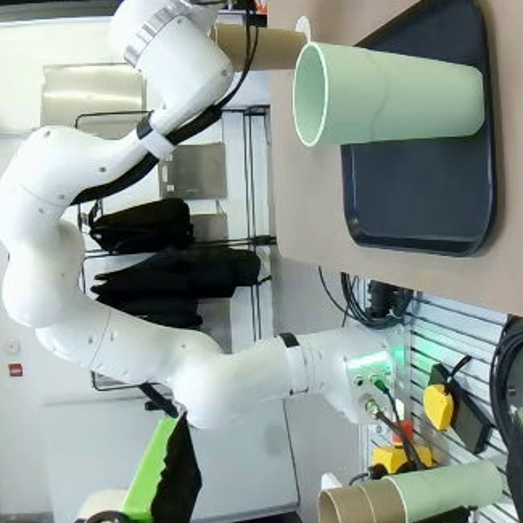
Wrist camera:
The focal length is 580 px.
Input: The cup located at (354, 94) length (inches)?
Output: In the real world, the longest dimension of the cup located at (354, 94) is about 6.7 in.
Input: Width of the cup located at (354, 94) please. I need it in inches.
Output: Measured across, the cup located at (354, 94) comes to 2.9 in.
